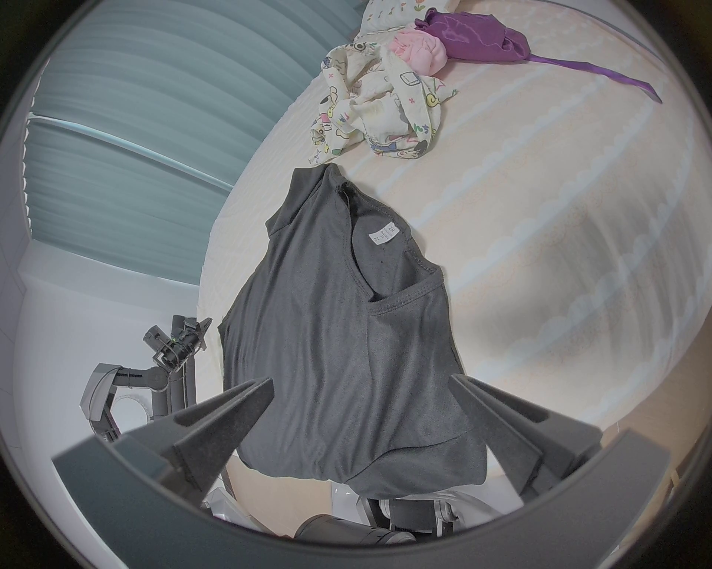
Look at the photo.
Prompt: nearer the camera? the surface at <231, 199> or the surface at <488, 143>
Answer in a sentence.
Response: Between the surface at <231, 199> and the surface at <488, 143>, the lens is nearest to the surface at <488, 143>.

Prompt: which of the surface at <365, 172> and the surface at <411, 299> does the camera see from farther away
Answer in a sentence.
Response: Between the surface at <365, 172> and the surface at <411, 299>, the object deeper in the scene is the surface at <365, 172>.

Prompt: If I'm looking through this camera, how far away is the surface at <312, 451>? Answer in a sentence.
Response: Along the camera's viewing axis, the surface at <312, 451> is 8.1 in out.

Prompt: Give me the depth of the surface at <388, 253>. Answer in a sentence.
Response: The distance from the camera to the surface at <388, 253> is 8.0 in.

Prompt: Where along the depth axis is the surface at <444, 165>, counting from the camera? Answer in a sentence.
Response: From the viewpoint of this photo, the surface at <444, 165> is 7.1 in away.

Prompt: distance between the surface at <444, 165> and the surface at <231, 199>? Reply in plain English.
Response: Straight-line distance, the surface at <444, 165> to the surface at <231, 199>: 49.2 in.

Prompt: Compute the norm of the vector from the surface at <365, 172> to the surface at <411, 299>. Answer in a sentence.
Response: distance from the surface at <365, 172> to the surface at <411, 299> is roughly 8.0 in

